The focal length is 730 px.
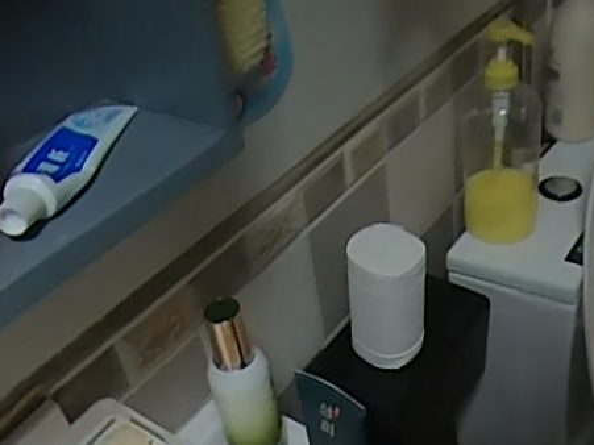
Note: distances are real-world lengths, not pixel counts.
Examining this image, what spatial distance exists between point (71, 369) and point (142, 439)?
69 mm

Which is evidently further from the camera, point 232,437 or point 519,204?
point 519,204

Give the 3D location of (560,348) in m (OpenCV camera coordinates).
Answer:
(0.323, 0.154, 0.885)

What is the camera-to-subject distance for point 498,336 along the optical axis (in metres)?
0.889

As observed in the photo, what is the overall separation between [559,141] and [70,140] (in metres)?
0.864

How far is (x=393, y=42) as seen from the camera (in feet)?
2.865

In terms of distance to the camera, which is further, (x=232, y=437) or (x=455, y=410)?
(x=455, y=410)

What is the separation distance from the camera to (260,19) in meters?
0.515

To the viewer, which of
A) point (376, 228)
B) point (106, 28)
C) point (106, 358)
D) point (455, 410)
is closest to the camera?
point (106, 28)

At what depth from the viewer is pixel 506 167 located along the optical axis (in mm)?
920

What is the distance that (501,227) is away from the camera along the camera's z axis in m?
1.023

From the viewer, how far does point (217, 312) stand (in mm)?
525

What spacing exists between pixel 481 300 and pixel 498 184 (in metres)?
0.184

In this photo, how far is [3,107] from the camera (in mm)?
425

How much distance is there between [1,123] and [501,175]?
675mm

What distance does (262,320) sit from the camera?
760mm

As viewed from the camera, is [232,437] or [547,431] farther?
[547,431]

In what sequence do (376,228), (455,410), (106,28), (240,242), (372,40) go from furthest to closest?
(455,410) > (372,40) > (376,228) > (240,242) > (106,28)

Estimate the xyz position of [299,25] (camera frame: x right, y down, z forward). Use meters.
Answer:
(0.004, -0.248, 0.925)

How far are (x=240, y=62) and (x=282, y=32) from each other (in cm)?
9.0

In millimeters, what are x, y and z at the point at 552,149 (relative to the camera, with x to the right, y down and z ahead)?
(383, -110, 1083)

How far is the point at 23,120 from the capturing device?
433 millimetres

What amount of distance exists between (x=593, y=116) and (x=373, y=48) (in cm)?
49.7
